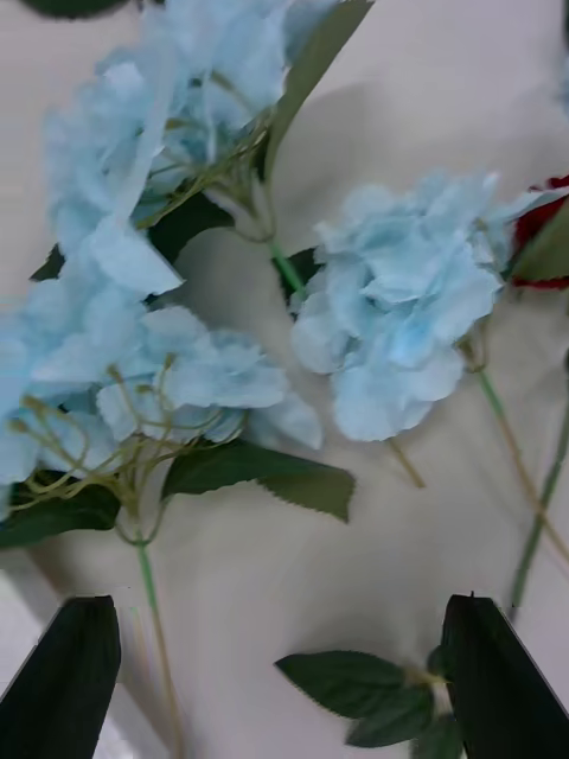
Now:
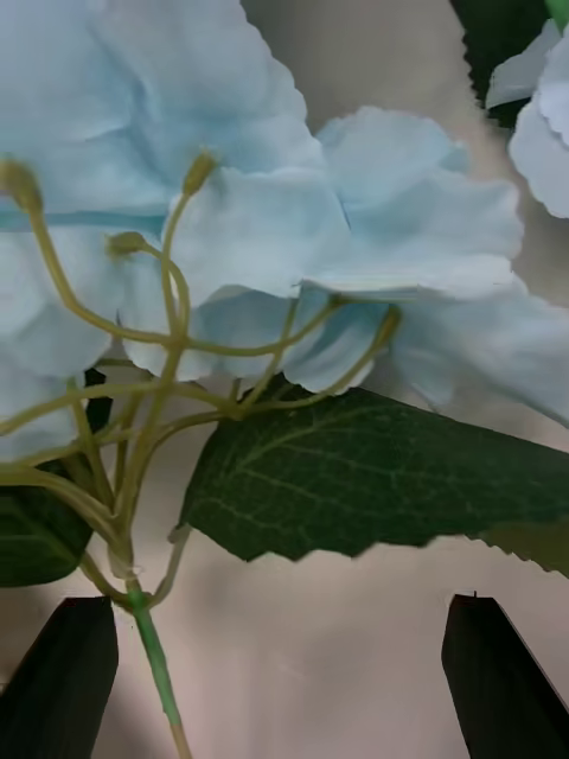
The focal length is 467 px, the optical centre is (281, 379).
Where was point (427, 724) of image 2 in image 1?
[280, 611]
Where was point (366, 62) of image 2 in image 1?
[233, 288]
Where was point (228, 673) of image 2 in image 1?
[173, 597]
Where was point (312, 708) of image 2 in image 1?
[220, 612]
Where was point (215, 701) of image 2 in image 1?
[166, 616]
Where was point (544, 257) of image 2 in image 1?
[317, 373]
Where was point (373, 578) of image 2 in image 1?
[248, 533]
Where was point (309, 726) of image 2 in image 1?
[219, 622]
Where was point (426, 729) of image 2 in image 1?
[280, 614]
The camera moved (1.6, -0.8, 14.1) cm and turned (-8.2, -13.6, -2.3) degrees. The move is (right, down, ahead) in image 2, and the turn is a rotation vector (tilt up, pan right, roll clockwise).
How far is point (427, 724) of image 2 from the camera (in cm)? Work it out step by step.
Match in image 1: (280, 611)
Lens distortion: small
Without the rotation = (280, 611) rotated by (8.2, 13.6, 2.3) degrees = (382, 539)
Parallax in y = 539 − 724 = -185 px
Pixels from centre = 539 − 379 = 160 px
Depth = (focal length × move down − pixels from centre × move ahead) / parallax = (467 × (-0.8) − 160 × 14.1) / (-185) = (-373.6 − 2256) / (-185) = -2629.6 / (-185) = 14.2 cm
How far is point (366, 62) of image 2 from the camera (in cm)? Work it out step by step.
Match in image 1: (233, 288)
Lens distortion: too large to triangulate
Depth by eye ≈ 12.4 cm
